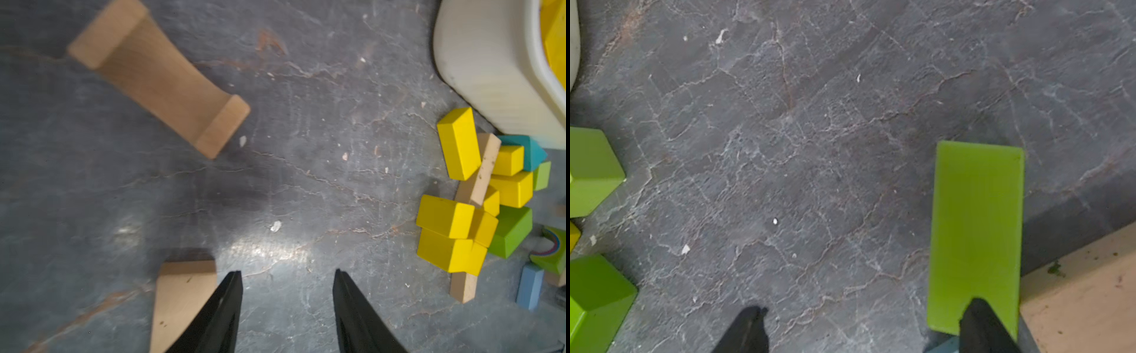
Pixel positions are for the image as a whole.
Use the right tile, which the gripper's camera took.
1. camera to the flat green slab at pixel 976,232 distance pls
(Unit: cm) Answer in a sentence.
From the lens, the flat green slab at pixel 976,232 is about 14.4 cm away.
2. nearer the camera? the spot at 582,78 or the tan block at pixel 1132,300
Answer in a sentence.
Looking at the spot at 582,78 and the tan block at pixel 1132,300, the camera sits closer to the tan block at pixel 1132,300.
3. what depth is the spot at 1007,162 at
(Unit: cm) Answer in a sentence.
Looking through the camera, the spot at 1007,162 is about 14.0 cm away.
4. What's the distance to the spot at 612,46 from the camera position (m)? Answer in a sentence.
The distance between the lens and the spot at 612,46 is 0.216 m.
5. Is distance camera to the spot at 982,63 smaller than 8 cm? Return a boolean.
false
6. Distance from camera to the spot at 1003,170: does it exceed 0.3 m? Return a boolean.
false
